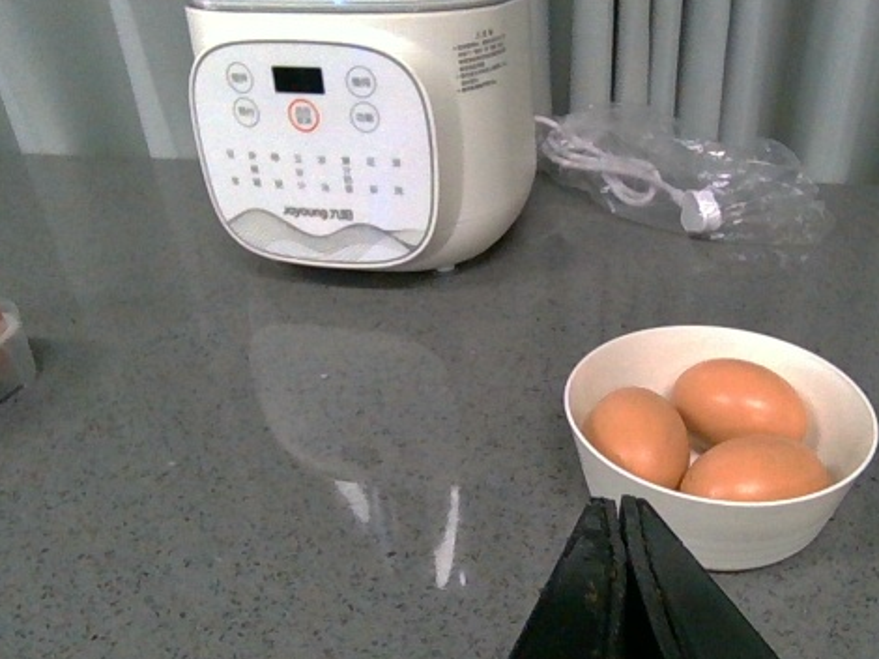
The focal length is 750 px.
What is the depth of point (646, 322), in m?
0.45
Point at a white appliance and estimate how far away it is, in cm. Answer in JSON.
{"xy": [360, 23], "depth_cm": 39.2}
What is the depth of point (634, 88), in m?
0.65
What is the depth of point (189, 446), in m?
0.34
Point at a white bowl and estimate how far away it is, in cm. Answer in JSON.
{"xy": [726, 534], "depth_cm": 25.1}
